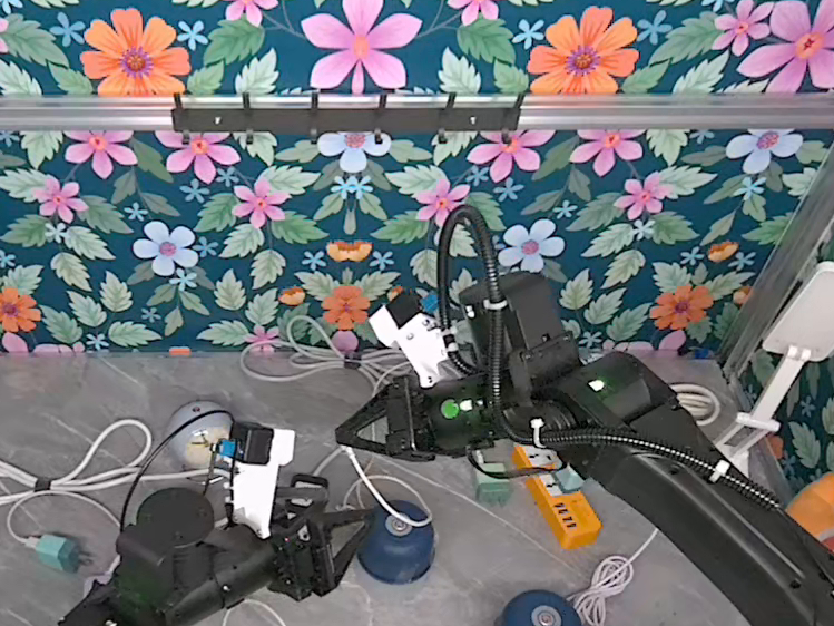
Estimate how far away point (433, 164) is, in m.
1.03
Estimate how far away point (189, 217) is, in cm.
108.2
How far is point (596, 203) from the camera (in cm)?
106.9
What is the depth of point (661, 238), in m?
1.11
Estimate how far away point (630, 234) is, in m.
1.10
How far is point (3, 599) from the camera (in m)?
0.98
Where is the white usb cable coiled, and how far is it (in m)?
(611, 575), 0.966 m
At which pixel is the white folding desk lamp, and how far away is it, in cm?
(806, 326), 86.8 cm
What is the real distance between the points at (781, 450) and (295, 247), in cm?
75.0
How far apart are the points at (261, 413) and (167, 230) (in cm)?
28.3
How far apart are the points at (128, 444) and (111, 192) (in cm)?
33.5
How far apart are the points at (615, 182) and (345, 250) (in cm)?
35.7
